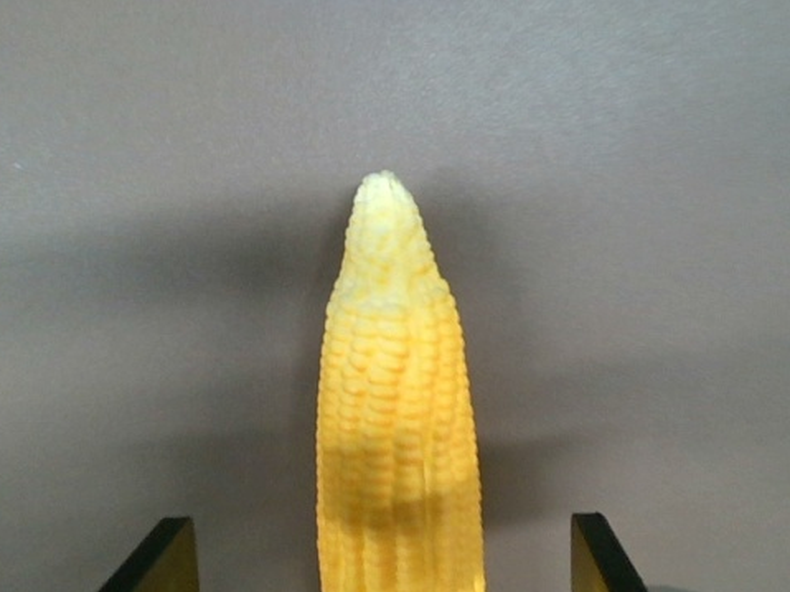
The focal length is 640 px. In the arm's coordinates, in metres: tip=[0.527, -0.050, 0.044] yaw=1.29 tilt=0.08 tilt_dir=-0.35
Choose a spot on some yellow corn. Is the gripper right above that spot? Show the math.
Yellow corn: at (399, 520)
Going straight down, the gripper lands at: (386, 519)
Error right in the picture: about 0.004 m
Error up in the picture: about 0.000 m
Picture right, in the arm's axes = (cos(yaw), sin(yaw)) = (cos(1.29), sin(1.29)) = (0.277, 0.961)
Picture up, in the arm's axes = (-sin(yaw), cos(yaw)) = (-0.961, 0.277)
Move = error right * picture right + error up * picture up = 0.004 * (0.277, 0.961) + 0.000 * (-0.961, 0.277) = (0.001, 0.004) m
Target = tip + move = (0.527, -0.050) + (0.001, 0.004) = (0.528, -0.046) m
Length of the move = sqrt(0.001^2 + 0.004^2) = 0.004 m
Lined up (within 0.02 m)? 0.004 < 0.02, so yes
